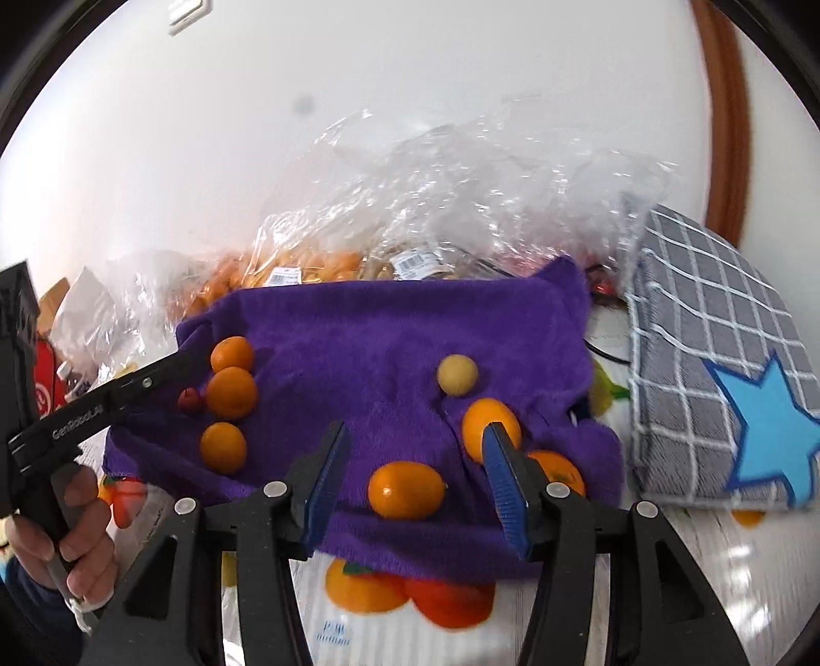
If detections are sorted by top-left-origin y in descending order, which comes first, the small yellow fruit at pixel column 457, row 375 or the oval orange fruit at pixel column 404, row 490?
The oval orange fruit.
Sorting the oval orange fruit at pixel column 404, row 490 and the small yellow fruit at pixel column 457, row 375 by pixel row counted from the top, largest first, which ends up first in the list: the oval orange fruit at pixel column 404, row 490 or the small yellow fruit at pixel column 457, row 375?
The oval orange fruit.
